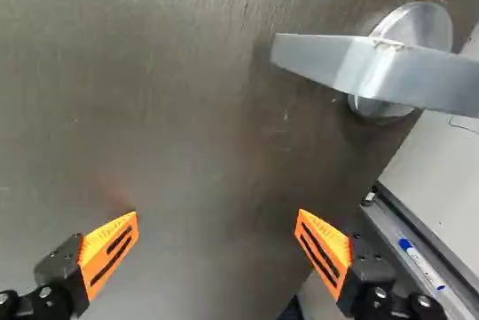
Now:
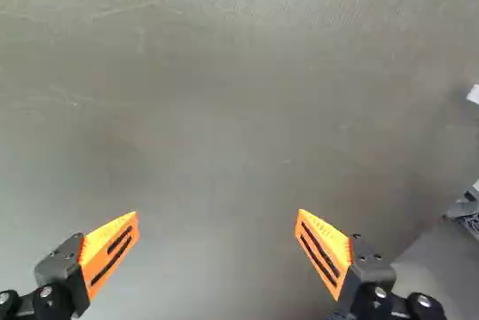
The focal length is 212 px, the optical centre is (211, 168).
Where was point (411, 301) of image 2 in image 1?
on the gripper
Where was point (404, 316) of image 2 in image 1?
on the gripper
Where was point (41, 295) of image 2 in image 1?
on the gripper
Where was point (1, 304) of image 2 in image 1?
on the gripper
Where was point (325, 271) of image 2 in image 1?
on the gripper
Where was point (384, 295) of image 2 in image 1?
on the gripper
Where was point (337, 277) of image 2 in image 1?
on the gripper
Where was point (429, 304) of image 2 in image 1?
on the gripper
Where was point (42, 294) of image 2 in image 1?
on the gripper
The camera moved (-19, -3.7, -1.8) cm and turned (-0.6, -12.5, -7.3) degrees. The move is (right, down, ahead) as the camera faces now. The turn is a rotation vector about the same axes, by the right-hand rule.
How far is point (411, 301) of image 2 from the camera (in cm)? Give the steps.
Match in image 1: it moves with the camera, so can't triangulate
Depth ≈ 10.3 cm
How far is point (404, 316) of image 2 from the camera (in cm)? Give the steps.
Match in image 1: it moves with the camera, so can't triangulate
Depth ≈ 9.9 cm
